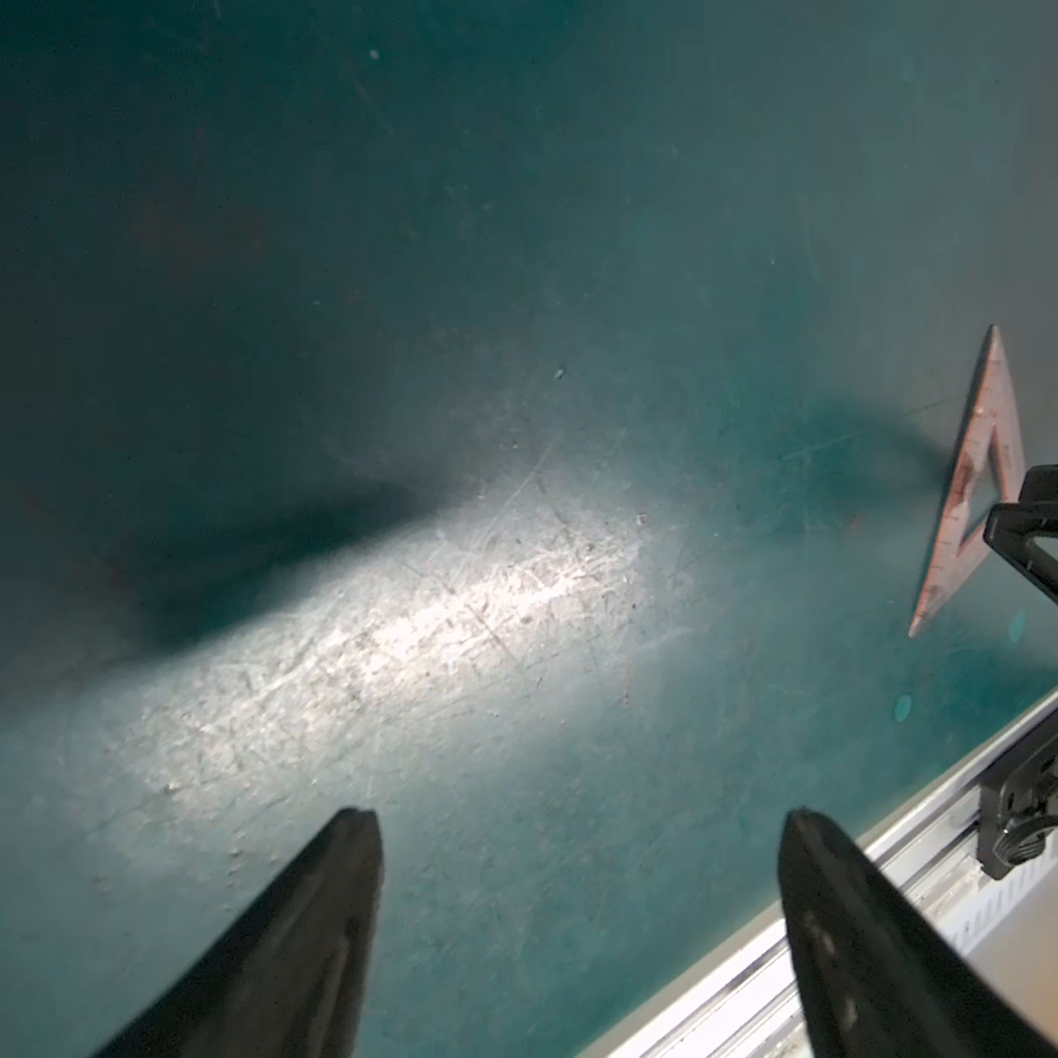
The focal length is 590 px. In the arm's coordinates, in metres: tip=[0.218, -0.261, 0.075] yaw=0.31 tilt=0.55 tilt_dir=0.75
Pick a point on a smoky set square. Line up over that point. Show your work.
Smoky set square: pixel (978, 430)
Where the gripper would land: (458, 667)
Error right in the picture ≈ 0.219 m
Error up in the picture ≈ 0.044 m
Picture right, in the arm's axes = (cos(yaw), sin(yaw)) = (cos(0.31), sin(0.31)) = (0.952, 0.305)
Picture up, in the arm's axes = (-sin(yaw), cos(yaw)) = (-0.305, 0.952)
Move = error right × picture right + error up × picture up = 0.219 × (0.952, 0.305) + 0.044 × (-0.305, 0.952) = (0.195, 0.109) m
New position = tip + move = (0.218, -0.261) + (0.195, 0.109) = (0.413, -0.152) m
Length of the move = √(0.195² + 0.109²) = 0.223 m
Already lined up (within 0.02 m)? 0.223 ≥ 0.02, so no
